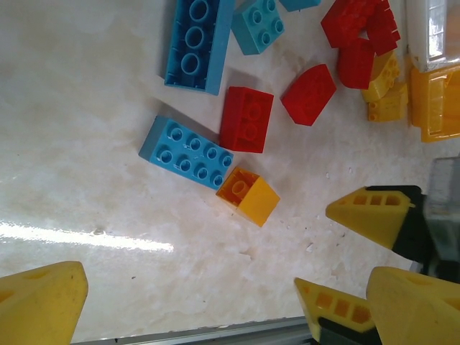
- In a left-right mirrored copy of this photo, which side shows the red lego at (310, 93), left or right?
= left
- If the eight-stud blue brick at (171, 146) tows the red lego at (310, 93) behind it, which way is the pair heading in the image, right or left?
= left
